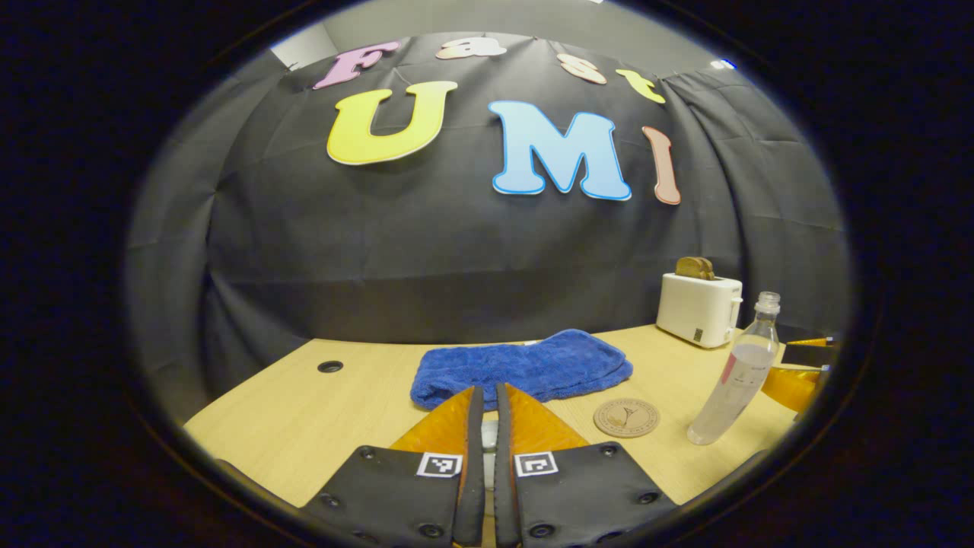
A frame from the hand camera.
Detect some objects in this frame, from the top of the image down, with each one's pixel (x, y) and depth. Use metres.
blue letter M: [526, 129], 0.508 m
yellow letter U: [351, 141], 0.436 m
blue towel: [568, 363], 0.380 m
round wooden coaster: [619, 418], 0.248 m

